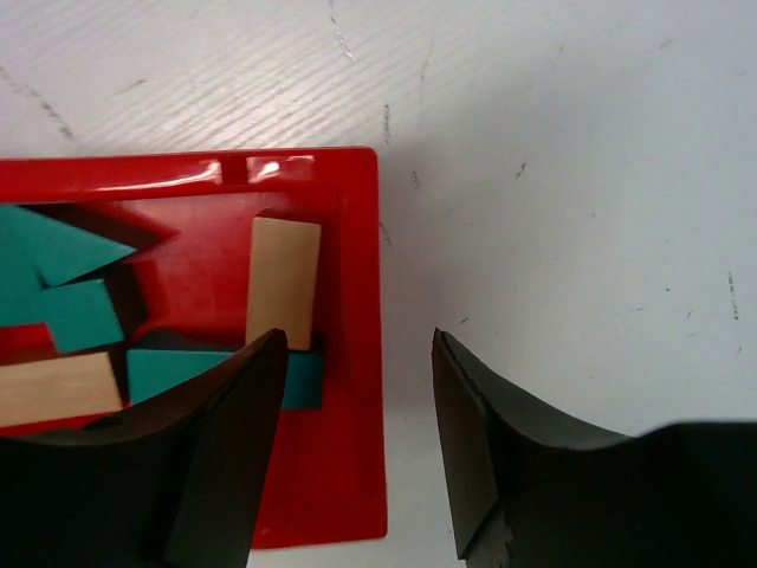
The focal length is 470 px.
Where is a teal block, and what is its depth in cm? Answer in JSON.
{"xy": [64, 251], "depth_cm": 16.1}
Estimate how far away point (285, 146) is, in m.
0.186
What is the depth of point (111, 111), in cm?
17.6
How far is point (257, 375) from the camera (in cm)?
11.1
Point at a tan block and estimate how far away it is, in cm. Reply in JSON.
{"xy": [285, 245], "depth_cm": 17.1}
